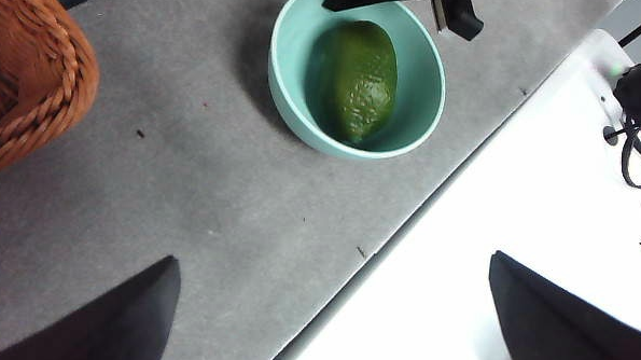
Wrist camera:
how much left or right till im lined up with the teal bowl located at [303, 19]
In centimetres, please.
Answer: 2.3 to the left
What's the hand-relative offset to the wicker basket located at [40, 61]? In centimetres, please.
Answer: 14.3 to the left, 2.8 up and 13.0 forward
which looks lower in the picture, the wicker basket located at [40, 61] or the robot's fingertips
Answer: the robot's fingertips
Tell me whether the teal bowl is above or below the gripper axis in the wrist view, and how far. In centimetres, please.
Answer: 3.8 up
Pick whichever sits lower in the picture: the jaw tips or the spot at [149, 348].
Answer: the spot at [149, 348]
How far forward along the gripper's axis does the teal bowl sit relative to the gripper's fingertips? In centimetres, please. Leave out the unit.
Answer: 22.4
